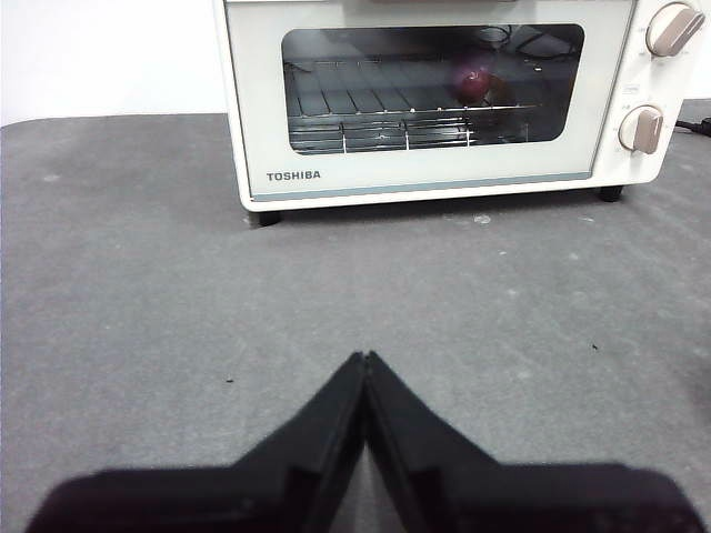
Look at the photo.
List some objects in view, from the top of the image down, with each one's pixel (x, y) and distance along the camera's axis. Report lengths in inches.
white toaster oven: [308, 31]; 13.3 in
dark red ball: [474, 84]; 15.0 in

